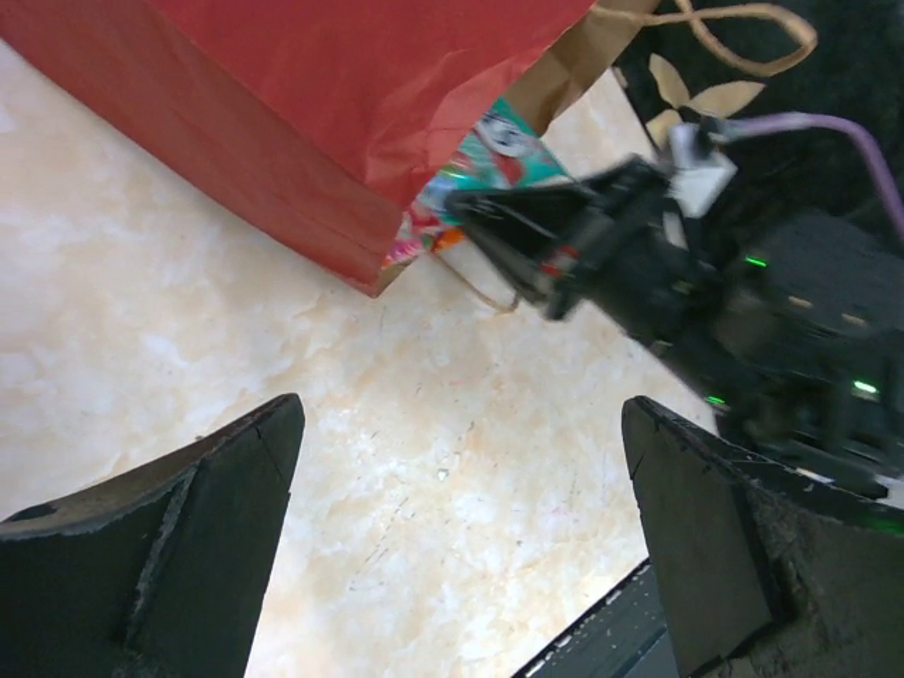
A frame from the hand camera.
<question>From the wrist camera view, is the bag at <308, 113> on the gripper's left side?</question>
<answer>Yes.</answer>
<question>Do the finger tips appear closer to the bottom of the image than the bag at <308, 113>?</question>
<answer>Yes.</answer>
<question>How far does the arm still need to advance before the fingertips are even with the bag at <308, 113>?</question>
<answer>10.8 centimeters.</answer>
